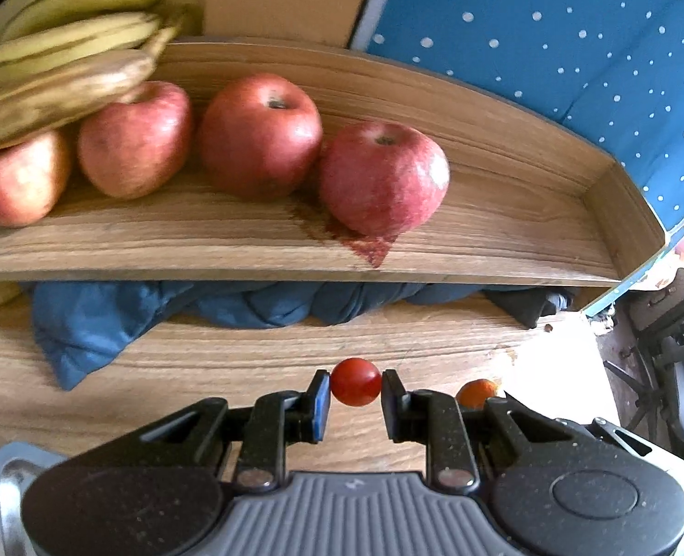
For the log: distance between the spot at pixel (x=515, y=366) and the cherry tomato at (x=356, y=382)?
7.4 inches
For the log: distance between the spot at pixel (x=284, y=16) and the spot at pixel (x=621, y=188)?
13.3 inches
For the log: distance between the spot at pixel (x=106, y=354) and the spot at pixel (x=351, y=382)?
6.1 inches
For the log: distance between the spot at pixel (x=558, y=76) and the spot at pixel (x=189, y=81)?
10.3 inches
